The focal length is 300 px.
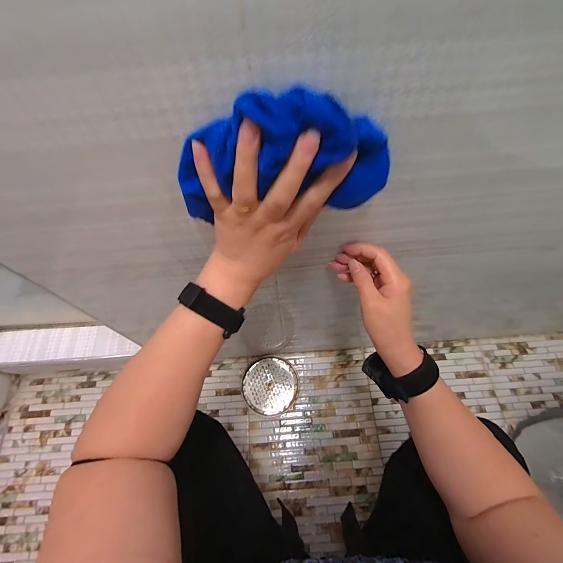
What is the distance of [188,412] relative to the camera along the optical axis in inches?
11.45

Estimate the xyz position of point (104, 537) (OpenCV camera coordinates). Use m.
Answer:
(-0.107, 0.155, 0.184)

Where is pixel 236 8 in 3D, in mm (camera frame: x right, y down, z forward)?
(-23, -139, 155)

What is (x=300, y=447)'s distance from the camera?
2.323 ft

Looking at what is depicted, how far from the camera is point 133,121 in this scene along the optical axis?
20.3 centimetres

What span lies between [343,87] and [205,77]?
85 millimetres

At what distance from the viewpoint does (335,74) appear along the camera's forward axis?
18.6cm

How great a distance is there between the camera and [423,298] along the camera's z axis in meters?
0.80

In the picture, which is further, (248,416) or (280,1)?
(248,416)

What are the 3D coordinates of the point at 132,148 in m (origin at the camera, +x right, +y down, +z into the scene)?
(-0.109, -0.097, 0.222)

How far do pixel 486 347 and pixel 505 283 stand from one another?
0.18 m

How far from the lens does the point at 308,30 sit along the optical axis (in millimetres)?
165

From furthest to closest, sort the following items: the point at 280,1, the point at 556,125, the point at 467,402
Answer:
1. the point at 467,402
2. the point at 556,125
3. the point at 280,1

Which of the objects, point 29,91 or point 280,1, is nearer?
point 280,1

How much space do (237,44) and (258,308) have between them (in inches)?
27.61

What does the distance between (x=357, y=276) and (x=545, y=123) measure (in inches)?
7.74

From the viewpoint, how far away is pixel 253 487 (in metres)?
0.48

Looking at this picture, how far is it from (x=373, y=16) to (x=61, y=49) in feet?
0.55

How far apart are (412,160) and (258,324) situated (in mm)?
643

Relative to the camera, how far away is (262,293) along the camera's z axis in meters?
0.85

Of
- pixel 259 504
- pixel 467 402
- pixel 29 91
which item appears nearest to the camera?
pixel 29 91

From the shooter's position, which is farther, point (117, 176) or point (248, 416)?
point (248, 416)

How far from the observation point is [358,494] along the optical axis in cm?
66.6
